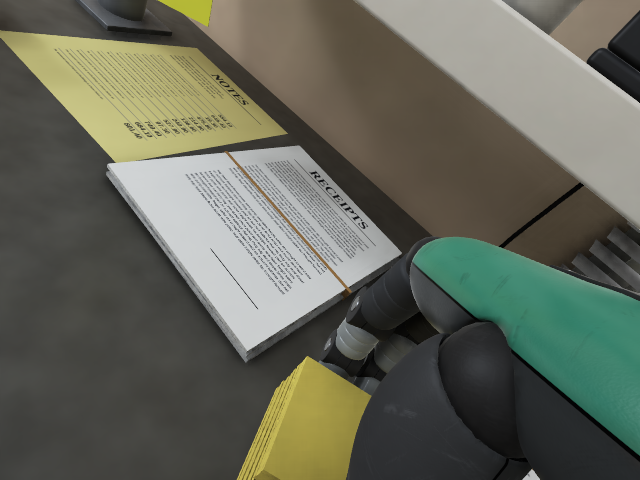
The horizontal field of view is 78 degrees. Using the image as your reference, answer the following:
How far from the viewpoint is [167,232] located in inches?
13.08

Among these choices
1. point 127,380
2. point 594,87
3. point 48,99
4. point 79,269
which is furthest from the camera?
point 48,99

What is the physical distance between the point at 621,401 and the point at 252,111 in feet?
1.92

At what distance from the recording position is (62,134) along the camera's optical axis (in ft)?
1.20

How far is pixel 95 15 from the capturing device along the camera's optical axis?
1.740 feet

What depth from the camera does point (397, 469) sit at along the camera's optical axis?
92mm

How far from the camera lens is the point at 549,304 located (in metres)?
0.08

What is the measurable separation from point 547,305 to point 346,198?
44.7cm

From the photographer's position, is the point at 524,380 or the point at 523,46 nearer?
the point at 524,380

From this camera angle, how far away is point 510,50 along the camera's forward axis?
0.712 feet

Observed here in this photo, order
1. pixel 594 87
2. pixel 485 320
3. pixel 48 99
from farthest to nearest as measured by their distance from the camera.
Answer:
pixel 48 99
pixel 594 87
pixel 485 320

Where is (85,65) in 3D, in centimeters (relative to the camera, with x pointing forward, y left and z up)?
(45.4, 27.1, 20.2)

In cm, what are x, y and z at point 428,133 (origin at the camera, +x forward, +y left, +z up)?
(62.7, -17.3, 17.0)

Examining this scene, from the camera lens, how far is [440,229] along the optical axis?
0.67m

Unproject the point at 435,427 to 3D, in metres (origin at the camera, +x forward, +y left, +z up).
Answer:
(0.087, -0.026, -0.042)

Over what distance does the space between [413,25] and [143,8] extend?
503mm

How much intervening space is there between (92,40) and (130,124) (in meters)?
0.17

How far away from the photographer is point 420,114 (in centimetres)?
62.3

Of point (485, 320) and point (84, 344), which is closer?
point (485, 320)

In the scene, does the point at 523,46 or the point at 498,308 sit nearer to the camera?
the point at 498,308

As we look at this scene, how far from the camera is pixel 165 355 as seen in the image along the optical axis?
0.28 m

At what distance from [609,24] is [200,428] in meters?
0.62

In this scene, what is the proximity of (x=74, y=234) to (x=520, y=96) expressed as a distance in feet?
1.06
